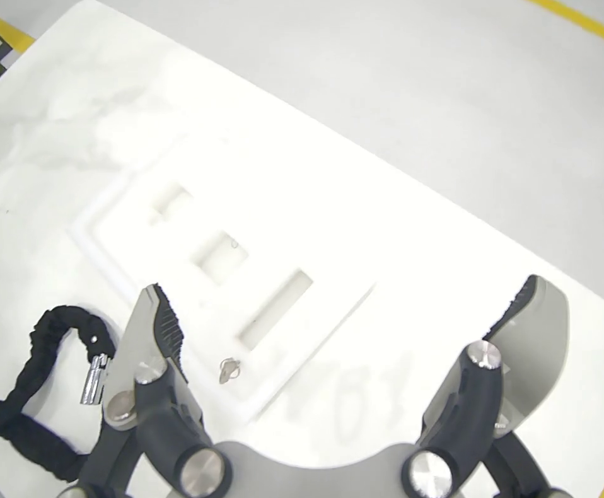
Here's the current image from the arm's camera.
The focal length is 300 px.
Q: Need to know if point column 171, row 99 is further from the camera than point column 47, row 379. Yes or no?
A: Yes.
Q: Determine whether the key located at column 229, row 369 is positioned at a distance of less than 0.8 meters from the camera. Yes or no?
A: Yes.
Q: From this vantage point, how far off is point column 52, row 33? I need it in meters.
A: 0.513
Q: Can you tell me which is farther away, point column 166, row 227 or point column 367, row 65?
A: point column 367, row 65
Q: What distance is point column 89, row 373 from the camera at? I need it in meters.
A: 0.321
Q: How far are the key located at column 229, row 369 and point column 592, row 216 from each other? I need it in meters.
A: 1.234
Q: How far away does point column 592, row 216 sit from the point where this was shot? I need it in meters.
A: 0.910
